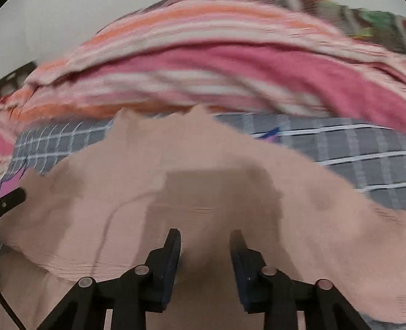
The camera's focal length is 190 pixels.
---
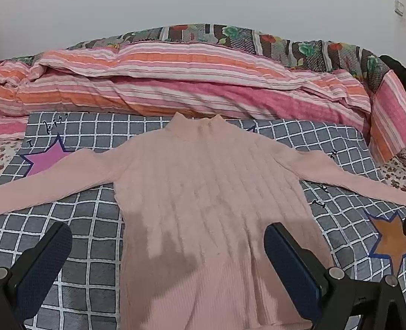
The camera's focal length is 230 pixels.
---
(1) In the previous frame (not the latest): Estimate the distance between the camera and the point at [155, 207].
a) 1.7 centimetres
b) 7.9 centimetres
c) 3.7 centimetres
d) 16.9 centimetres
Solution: d
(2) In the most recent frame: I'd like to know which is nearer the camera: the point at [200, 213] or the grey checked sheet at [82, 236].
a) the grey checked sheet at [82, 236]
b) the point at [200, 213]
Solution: a
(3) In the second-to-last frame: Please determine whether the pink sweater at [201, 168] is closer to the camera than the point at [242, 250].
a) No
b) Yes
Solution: a
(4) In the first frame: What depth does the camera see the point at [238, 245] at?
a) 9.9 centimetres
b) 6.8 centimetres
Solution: a
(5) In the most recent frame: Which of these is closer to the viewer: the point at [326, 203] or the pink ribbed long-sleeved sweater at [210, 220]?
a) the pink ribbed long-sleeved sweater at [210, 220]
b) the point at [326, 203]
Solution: a
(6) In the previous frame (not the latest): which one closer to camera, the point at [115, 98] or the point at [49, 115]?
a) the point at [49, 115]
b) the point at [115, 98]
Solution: b
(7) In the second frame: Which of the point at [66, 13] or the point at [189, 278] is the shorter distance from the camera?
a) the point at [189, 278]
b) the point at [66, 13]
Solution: a
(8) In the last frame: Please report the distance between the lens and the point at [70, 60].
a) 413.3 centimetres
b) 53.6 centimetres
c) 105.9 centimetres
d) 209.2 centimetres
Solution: b
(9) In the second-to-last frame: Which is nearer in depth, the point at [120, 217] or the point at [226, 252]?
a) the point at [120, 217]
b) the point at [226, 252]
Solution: b
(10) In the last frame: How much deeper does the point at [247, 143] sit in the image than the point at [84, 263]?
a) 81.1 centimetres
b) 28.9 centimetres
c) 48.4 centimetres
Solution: b
